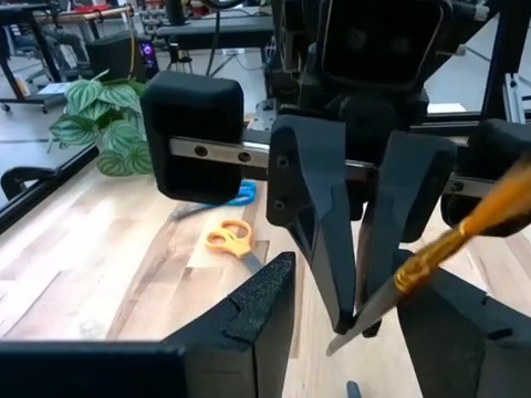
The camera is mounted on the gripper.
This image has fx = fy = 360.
Along the approach direction, how far is the blue scissors past the fingertips?
a. 21.2 centimeters b. 59.4 centimeters c. 35.5 centimeters
Answer: c
Right or left: which way to slide the gripper toward the blue scissors?
a. left b. right
Answer: a
